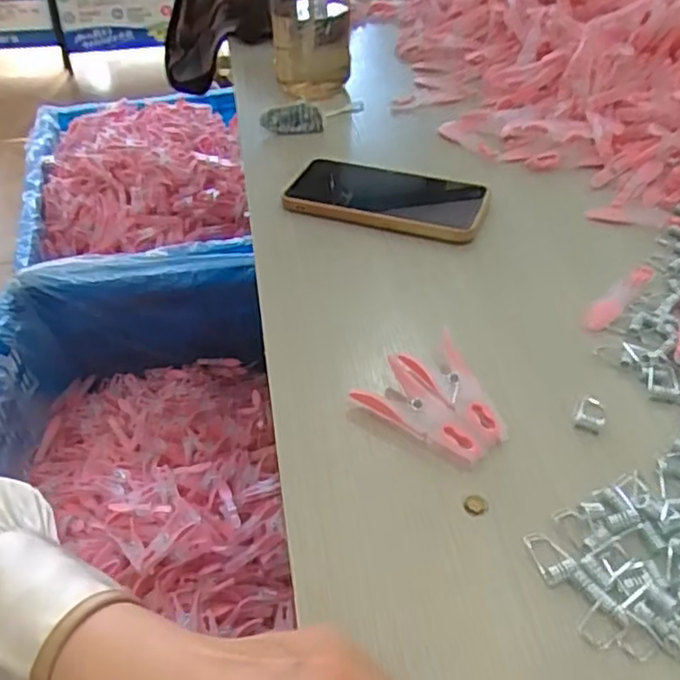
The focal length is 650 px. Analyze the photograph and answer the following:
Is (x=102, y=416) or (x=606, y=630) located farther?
(x=102, y=416)

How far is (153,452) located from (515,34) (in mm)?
702

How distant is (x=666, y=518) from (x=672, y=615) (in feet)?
0.158

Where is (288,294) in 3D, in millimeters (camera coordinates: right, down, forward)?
(-47, -42, 601)

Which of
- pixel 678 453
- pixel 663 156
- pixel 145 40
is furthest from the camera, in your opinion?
pixel 145 40

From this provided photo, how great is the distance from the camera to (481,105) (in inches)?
25.23

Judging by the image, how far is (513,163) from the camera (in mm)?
573

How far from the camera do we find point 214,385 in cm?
107.5

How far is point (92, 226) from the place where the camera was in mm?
1142

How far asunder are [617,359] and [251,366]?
0.798 m

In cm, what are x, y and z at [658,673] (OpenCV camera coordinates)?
(13.0, 13.6, 26.8)

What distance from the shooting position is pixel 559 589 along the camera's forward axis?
29.3 centimetres

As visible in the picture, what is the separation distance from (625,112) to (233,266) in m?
0.620

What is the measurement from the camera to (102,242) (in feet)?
3.780

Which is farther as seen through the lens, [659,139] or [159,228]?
[159,228]

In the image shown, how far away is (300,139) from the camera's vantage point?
614 millimetres

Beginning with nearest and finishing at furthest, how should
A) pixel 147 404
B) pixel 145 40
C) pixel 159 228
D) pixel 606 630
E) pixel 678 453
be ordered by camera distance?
pixel 606 630 < pixel 678 453 < pixel 147 404 < pixel 159 228 < pixel 145 40

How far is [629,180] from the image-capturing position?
0.538 metres

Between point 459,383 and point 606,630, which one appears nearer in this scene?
point 606,630

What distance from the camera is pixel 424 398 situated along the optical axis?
1.193ft

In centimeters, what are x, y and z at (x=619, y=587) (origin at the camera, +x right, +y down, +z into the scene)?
(12.3, 10.9, 29.0)

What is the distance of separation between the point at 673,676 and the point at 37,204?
121.6cm

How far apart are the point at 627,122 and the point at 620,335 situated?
0.267 metres
